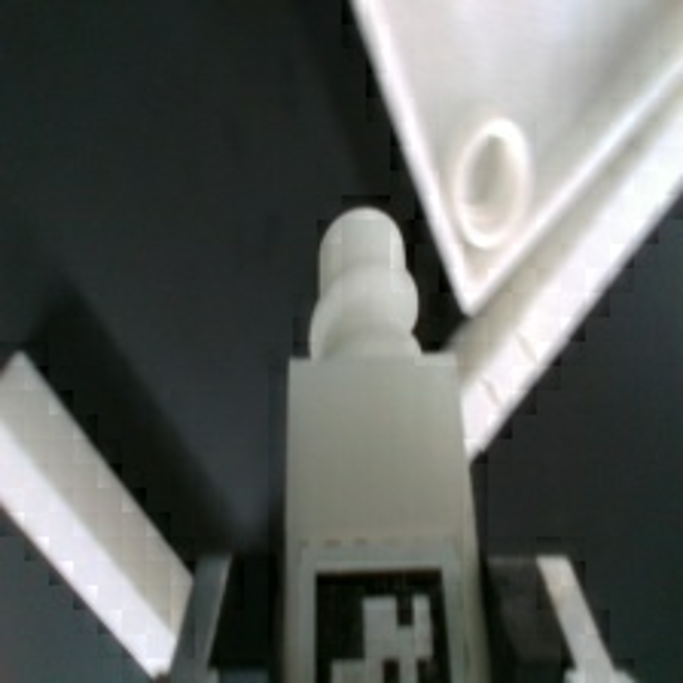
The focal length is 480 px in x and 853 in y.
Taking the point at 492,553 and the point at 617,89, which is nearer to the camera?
the point at 617,89

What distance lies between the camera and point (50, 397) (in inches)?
9.65

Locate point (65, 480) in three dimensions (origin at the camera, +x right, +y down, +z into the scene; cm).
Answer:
(-13.6, 3.9, 23.4)

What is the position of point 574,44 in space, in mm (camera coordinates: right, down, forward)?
(108, -78, 229)

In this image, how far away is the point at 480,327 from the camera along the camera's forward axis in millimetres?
248

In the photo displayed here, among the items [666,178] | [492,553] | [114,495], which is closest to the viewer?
[666,178]

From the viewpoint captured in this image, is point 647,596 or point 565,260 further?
point 647,596

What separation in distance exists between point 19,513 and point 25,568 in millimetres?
58

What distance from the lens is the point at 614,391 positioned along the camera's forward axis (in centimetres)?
28.2

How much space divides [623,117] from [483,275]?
71 millimetres

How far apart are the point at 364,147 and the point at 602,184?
112 millimetres

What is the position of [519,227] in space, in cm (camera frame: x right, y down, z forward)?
(8.0, -2.8, 22.2)

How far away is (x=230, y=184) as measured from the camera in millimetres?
232

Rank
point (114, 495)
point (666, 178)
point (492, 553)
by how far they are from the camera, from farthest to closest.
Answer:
point (492, 553), point (114, 495), point (666, 178)

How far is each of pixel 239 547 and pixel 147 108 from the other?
14.4cm

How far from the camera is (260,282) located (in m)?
0.245

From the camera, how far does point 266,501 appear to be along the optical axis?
276mm

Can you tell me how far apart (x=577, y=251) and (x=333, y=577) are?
0.194 meters

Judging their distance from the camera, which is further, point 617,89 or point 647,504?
point 647,504

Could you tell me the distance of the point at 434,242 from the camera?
24.9cm

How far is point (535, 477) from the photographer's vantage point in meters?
0.290

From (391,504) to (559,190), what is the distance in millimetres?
176

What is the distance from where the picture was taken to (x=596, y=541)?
306 mm
